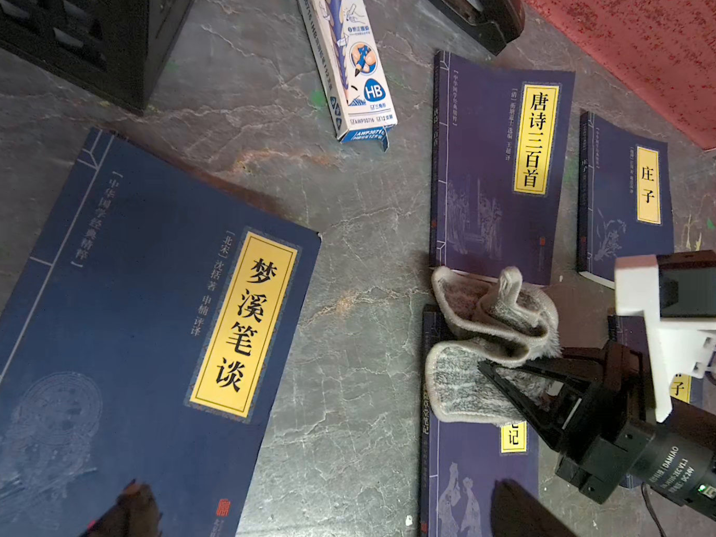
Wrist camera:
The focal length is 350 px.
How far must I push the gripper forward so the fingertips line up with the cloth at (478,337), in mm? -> About 166mm.
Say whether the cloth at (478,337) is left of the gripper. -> No.
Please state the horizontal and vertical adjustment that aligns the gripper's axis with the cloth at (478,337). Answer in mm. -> Right: 118mm, down: 57mm.
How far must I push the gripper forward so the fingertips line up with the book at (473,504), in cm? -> About 12cm.
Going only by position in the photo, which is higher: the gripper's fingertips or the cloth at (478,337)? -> The cloth at (478,337).
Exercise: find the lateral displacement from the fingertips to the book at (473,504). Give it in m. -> Right: 0.12m.
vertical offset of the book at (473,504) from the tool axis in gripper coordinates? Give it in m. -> Down: 0.18m.
